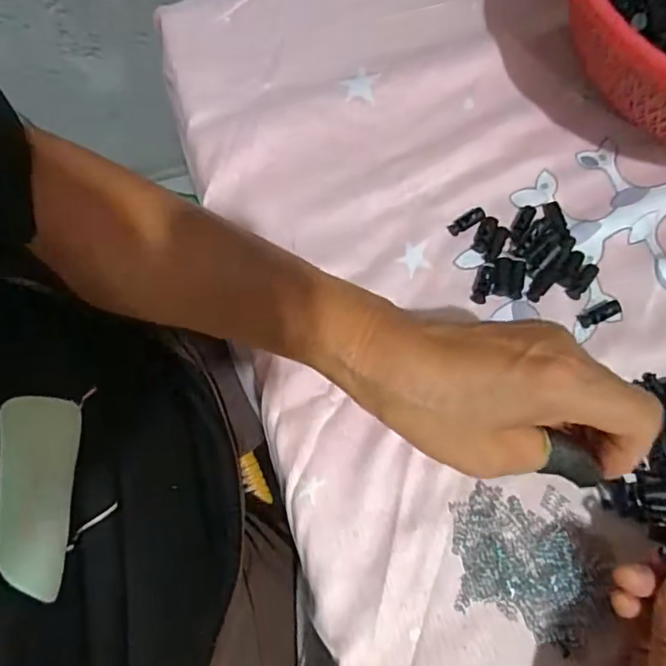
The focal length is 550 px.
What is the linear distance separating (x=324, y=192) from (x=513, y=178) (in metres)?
0.129

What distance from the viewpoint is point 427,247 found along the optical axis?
36.1 cm

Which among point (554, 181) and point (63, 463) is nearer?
point (63, 463)

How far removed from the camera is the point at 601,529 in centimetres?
29.8

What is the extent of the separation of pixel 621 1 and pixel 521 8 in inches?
5.06

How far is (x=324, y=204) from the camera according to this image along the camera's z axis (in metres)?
0.373

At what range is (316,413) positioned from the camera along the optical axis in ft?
1.071

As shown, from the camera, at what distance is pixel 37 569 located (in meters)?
0.203

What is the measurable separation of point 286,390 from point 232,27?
29.6 centimetres

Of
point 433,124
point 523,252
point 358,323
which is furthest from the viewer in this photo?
point 433,124

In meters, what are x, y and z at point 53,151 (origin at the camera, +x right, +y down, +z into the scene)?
(-0.142, -0.092, 0.280)

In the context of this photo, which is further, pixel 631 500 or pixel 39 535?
pixel 631 500

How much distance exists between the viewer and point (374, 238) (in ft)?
1.194

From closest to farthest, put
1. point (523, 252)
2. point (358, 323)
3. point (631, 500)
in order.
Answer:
point (358, 323) → point (631, 500) → point (523, 252)

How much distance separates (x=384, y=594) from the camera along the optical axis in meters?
0.289

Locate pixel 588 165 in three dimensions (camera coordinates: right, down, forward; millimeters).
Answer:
(176, -115, 377)

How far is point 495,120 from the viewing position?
0.386m

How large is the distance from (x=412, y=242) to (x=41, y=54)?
644mm

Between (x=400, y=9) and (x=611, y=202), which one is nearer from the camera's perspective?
(x=611, y=202)

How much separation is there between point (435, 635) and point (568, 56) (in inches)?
15.61

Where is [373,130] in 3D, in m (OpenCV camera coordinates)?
(0.029, -0.143, 0.387)

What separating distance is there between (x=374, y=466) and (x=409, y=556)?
5.1 centimetres

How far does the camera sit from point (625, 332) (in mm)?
336
